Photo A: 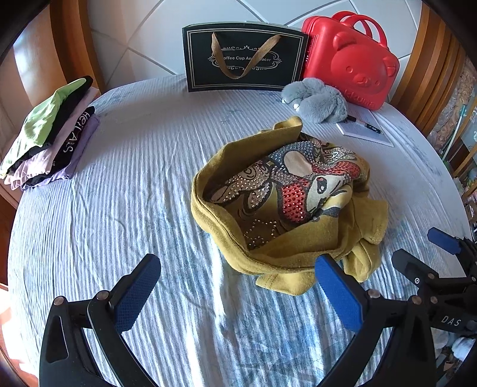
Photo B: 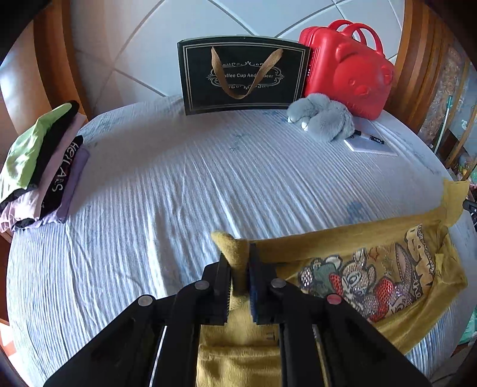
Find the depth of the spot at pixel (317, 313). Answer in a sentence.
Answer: It's 6.1cm away.
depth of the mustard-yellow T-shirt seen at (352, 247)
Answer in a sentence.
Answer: It's about 15.4cm away.
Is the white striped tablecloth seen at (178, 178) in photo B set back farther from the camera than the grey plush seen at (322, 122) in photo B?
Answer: No
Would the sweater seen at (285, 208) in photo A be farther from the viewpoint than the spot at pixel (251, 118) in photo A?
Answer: No
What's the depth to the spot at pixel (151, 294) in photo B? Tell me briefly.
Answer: Looks like 14.3cm.
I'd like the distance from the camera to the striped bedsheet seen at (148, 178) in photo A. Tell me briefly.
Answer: Close to 25.3cm.
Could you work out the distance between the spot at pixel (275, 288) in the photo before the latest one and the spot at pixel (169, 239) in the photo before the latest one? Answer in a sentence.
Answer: It comes to 13.4cm.
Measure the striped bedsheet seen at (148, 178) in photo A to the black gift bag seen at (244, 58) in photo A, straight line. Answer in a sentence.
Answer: The distance is about 33.2cm.
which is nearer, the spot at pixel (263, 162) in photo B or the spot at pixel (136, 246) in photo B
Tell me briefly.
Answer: Closer: the spot at pixel (136, 246) in photo B
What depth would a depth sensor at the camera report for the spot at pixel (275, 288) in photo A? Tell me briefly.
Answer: Around 16.3cm.
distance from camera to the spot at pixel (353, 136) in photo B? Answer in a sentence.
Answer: The spot at pixel (353, 136) in photo B sits about 26.6cm away.
